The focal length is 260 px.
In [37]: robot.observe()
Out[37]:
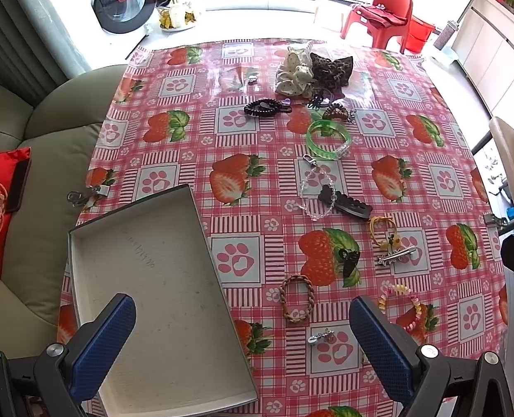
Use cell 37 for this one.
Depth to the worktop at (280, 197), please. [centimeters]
36.7 cm
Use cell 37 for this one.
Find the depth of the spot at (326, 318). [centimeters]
29.7 cm
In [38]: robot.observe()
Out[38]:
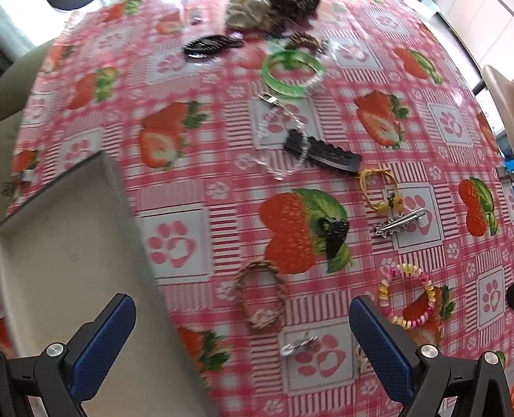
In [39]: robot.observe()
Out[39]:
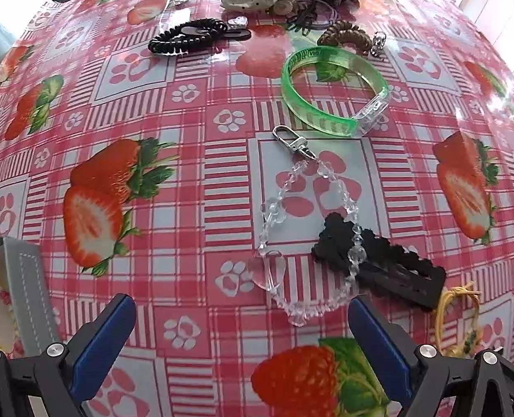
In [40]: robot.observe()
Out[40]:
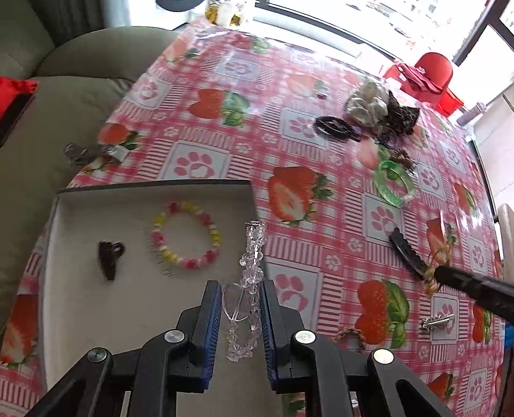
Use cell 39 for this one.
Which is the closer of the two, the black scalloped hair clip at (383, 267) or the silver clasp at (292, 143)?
the black scalloped hair clip
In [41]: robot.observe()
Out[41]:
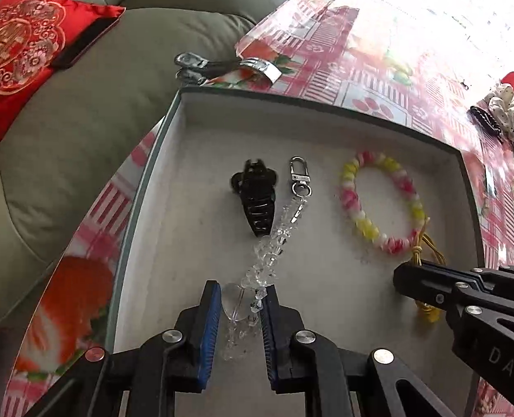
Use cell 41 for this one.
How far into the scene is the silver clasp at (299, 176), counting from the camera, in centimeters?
15.7 cm
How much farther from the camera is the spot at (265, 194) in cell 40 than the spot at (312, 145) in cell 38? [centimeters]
4.2 cm
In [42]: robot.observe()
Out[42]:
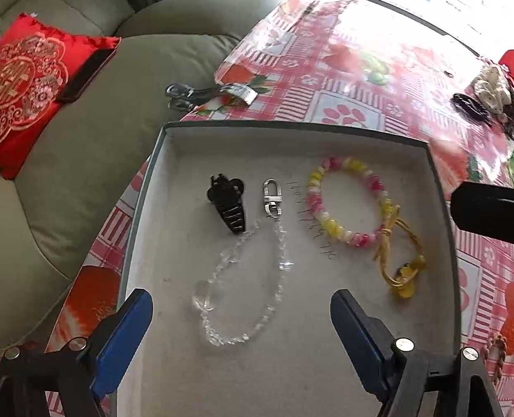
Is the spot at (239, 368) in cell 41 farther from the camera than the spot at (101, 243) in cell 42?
no
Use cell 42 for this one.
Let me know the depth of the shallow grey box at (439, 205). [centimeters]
15.4 cm
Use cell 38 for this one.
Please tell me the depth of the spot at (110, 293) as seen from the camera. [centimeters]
21.1 cm
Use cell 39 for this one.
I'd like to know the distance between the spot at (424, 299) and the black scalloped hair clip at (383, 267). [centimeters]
3.3 cm
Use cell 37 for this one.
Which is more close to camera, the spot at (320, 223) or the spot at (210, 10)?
the spot at (320, 223)
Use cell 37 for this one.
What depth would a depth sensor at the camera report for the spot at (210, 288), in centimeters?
31.1 cm
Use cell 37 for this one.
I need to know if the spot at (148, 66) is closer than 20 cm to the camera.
no
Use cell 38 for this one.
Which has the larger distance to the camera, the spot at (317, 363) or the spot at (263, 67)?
the spot at (263, 67)
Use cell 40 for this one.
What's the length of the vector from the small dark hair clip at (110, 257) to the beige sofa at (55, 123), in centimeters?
39.0 cm
